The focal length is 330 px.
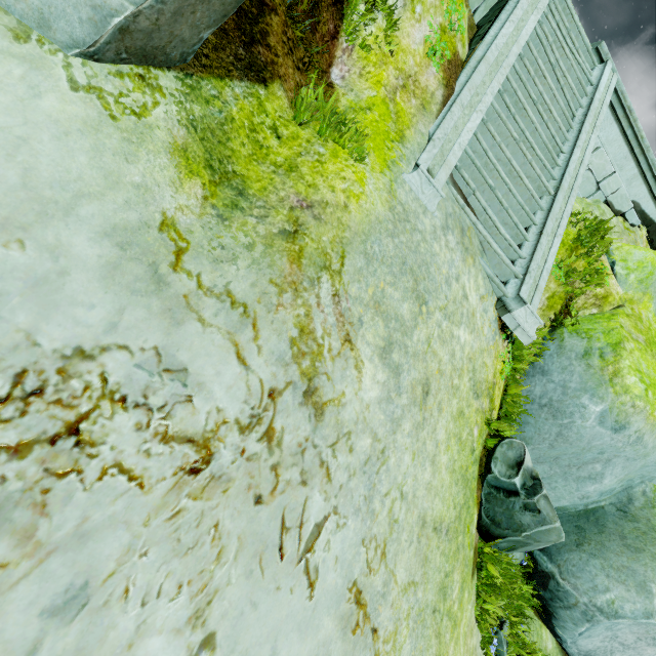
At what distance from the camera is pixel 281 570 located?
2.14 m

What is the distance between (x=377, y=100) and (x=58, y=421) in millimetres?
4270

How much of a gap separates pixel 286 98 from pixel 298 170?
70cm

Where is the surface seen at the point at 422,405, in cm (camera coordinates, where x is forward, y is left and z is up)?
(336, -97, -79)

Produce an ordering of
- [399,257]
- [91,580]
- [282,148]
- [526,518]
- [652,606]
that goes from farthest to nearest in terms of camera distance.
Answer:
[652,606], [526,518], [399,257], [282,148], [91,580]

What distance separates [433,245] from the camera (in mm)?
3865

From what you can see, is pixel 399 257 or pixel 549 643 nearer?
pixel 399 257

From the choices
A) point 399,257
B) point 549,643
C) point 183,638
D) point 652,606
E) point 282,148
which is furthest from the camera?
point 549,643

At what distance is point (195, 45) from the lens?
2.12 meters

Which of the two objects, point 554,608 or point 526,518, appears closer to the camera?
point 526,518

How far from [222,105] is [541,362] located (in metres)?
7.03

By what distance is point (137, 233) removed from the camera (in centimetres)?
197

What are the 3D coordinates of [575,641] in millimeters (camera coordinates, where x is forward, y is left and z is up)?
(6180, -4664, -5900)

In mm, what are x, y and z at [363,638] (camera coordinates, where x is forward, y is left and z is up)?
(2523, -272, -2385)

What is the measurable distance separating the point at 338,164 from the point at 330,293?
122 centimetres

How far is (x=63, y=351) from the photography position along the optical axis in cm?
170

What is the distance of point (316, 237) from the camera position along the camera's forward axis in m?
2.67

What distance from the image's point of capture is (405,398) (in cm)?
316

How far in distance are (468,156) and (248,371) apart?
15.4 feet

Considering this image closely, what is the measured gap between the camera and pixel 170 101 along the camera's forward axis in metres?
2.15

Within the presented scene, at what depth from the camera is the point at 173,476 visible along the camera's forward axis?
1.90m

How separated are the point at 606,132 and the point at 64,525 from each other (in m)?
12.3

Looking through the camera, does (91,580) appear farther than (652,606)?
No
